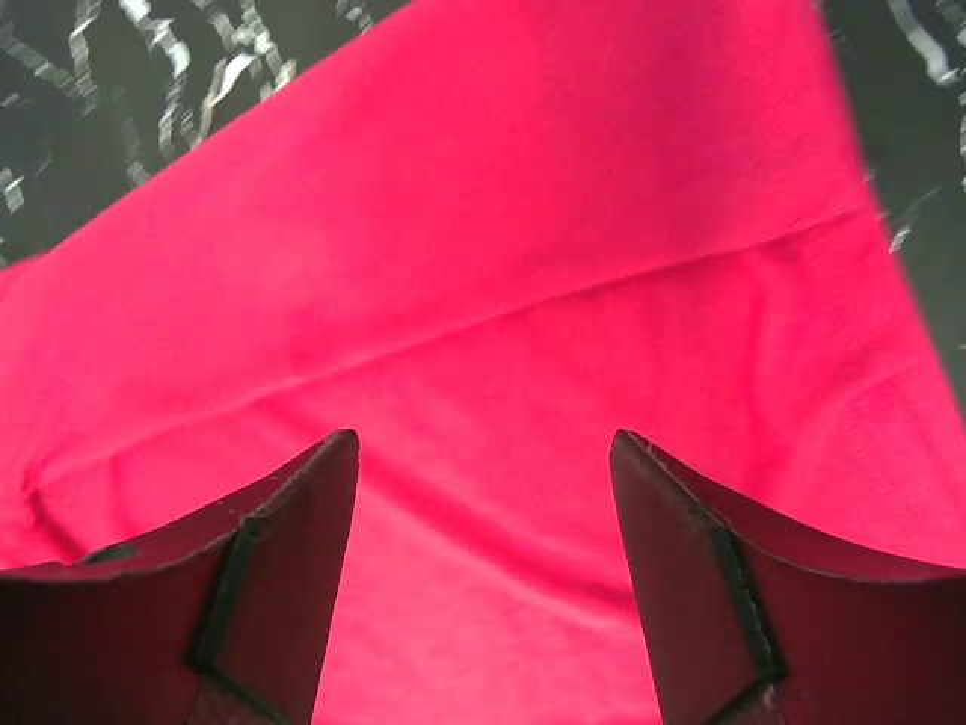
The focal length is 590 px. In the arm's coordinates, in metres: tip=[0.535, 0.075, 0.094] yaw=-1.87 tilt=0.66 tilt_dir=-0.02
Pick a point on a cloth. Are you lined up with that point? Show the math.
Cloth: at (524, 230)
Spot straight below the gripper: (529, 371)
Offset right in the image ≈ 0.000 m
Offset up in the image ≈ 0.052 m
Image right, in the arm's axes = (cos(yaw), sin(yaw)) = (cos(-1.87), sin(-1.87)) = (-0.295, -0.956)
Image up, in the arm's axes = (-sin(yaw), cos(yaw)) = (0.956, -0.295)
Move = offset right × image right + offset up × image up = 0.000 × (-0.295, -0.956) + 0.052 × (0.956, -0.295) = (0.050, -0.015) m
Target = tip + move = (0.535, 0.075) + (0.050, -0.015) = (0.585, 0.060) m
Length of the move = √(0.050² + (-0.015)²) = 0.052 m
Lined up (within 0.02 m)? 0.052 ≥ 0.02, so no
